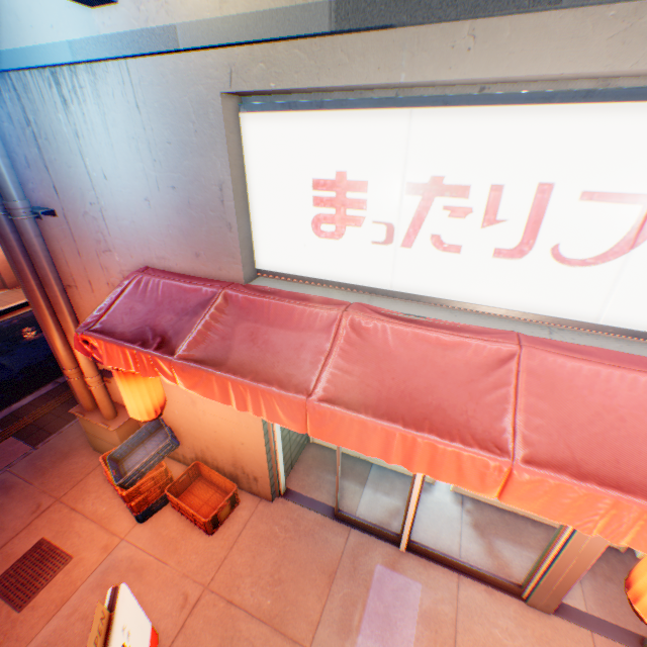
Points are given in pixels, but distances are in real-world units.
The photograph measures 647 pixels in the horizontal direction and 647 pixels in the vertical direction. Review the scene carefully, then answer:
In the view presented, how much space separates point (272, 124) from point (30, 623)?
20.5ft

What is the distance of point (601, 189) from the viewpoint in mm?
2082

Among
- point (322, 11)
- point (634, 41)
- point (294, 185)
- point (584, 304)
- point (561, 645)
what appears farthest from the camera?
point (561, 645)

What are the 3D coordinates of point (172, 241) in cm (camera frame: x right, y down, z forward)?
(-161, -88, 345)

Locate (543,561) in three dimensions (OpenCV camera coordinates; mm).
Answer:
(2533, 2743, 3727)

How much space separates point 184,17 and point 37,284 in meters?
3.94

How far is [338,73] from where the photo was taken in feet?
7.09

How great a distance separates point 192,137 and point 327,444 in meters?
5.27

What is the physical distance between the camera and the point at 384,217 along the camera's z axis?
2.70 m

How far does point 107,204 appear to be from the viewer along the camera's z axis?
359cm

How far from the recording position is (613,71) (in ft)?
5.51

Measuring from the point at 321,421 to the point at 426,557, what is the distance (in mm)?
3646

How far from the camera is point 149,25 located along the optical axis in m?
2.51

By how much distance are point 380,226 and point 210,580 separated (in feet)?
16.1

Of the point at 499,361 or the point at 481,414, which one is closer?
the point at 481,414

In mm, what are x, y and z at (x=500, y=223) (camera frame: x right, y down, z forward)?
(1309, -735, 2387)

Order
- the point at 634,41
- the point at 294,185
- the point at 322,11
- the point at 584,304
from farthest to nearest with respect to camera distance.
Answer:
the point at 294,185 > the point at 584,304 > the point at 322,11 > the point at 634,41

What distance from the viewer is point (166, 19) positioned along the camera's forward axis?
2439 millimetres

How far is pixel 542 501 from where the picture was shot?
192cm

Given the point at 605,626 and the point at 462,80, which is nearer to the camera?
the point at 462,80

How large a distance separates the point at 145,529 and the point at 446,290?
17.8 ft

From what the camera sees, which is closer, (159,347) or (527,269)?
(527,269)

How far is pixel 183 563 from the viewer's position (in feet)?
14.6
